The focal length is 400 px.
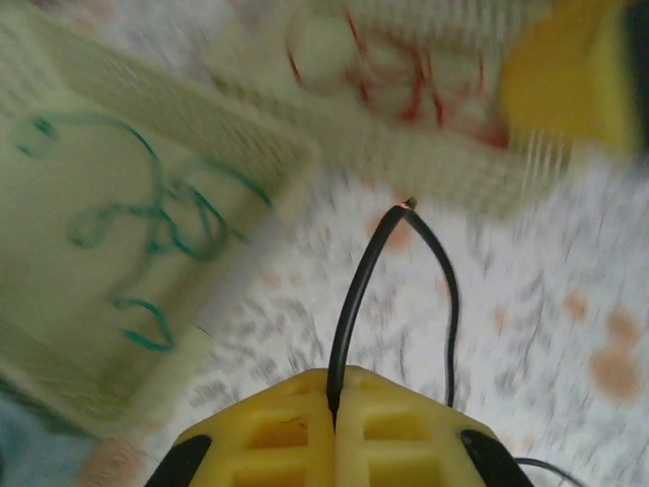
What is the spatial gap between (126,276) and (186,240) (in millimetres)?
51

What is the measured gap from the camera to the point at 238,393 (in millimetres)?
273

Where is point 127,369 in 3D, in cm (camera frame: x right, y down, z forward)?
(-13.8, 8.7, 27.0)

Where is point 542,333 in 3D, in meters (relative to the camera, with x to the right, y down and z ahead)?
(0.167, 0.070, 0.306)

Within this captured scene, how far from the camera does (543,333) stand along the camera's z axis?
1.005 ft

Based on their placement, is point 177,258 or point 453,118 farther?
point 453,118

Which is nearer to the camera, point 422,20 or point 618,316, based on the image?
point 618,316

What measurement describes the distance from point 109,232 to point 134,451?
0.165 meters

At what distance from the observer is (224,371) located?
10.97 inches

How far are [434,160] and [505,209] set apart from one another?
7.7cm

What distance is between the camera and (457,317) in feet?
1.011

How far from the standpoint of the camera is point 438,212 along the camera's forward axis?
35.0 cm

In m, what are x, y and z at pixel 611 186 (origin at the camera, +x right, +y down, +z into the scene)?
(0.273, -0.056, 0.376)

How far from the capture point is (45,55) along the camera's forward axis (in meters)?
0.341

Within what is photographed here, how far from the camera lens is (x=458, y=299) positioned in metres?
0.314

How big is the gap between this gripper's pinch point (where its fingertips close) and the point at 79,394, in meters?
0.181

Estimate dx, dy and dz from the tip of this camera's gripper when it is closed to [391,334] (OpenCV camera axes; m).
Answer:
(0.047, 0.034, 0.205)

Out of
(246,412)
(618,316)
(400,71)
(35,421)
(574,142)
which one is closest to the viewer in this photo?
(246,412)

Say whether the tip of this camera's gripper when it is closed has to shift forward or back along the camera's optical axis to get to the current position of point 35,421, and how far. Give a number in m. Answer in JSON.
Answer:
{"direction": "forward", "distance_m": 0.091}

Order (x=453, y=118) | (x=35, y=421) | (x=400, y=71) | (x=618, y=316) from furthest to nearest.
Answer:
(x=400, y=71) → (x=453, y=118) → (x=618, y=316) → (x=35, y=421)

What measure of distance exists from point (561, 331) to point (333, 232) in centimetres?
19.7

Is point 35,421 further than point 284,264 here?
No

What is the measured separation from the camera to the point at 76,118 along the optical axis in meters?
0.365

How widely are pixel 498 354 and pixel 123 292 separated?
286 mm

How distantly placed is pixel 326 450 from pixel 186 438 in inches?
0.90

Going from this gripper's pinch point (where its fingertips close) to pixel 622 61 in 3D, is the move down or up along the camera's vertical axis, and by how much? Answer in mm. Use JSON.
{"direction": "up", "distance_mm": 75}

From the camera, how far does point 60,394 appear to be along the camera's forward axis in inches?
7.55
